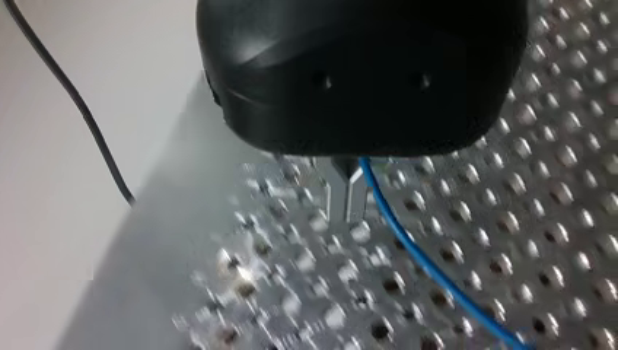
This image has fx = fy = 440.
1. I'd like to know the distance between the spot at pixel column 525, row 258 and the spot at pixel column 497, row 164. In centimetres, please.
roughly 4.6 cm
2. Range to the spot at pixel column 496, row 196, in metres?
roughly 0.200 m
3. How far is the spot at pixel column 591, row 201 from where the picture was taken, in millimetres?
roughly 194 mm
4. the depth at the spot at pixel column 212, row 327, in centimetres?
roughly 19.2 cm
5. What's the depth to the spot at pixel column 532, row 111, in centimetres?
roughly 21.6 cm
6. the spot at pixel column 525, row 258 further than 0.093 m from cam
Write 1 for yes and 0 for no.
1
